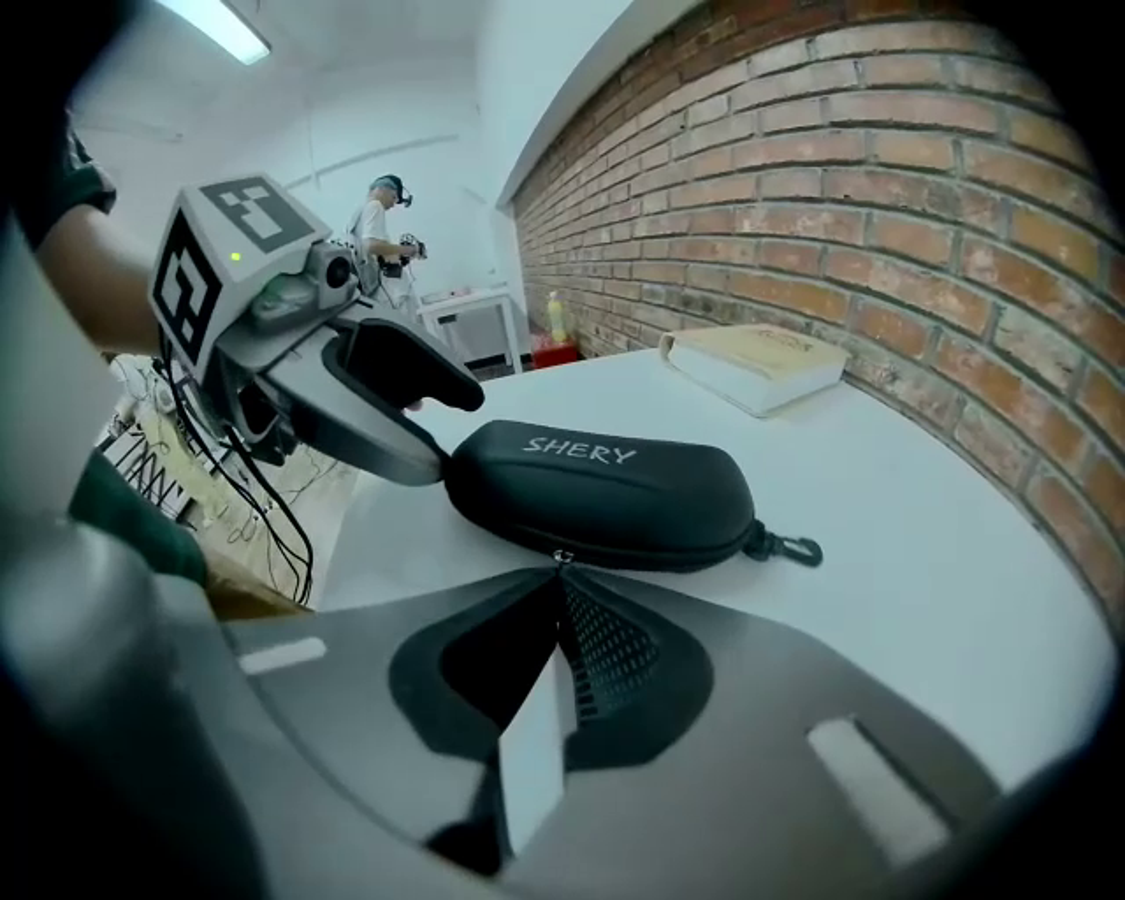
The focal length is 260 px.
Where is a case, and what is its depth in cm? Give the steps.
Pixel: (607, 501)
Edge pixels: (627, 568), (643, 440)
Span in the image = √((643 - 627)² + (568 - 440)²) = 129 px
Actual span ≈ 6.1 cm
Distance from the camera = focal length · actual span / span in the image = 260 · 6.1 / 129 = 12.3 cm
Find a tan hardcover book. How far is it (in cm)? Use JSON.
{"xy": [760, 366], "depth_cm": 20.8}
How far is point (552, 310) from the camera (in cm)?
114.9
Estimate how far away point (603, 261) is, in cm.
82.2
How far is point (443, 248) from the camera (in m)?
1.861
